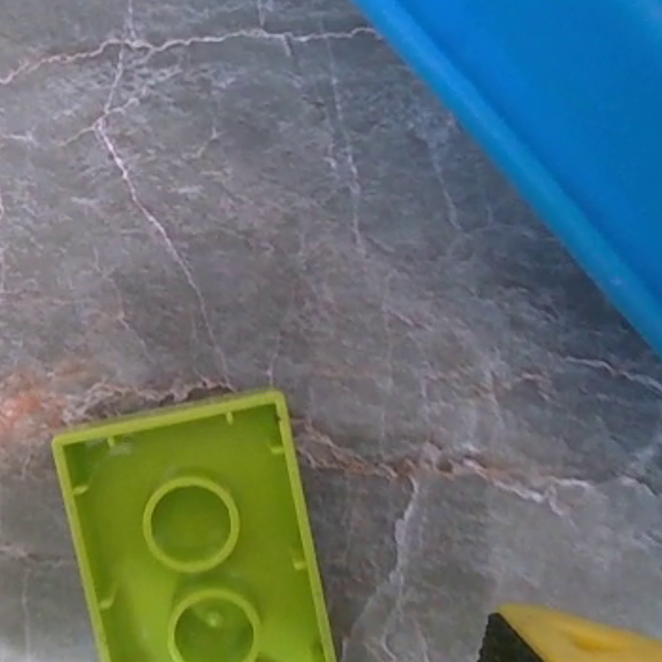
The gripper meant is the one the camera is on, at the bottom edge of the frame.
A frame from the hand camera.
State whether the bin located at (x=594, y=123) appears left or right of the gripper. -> right
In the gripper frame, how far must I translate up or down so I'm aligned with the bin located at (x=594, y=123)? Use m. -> up by 0.06 m
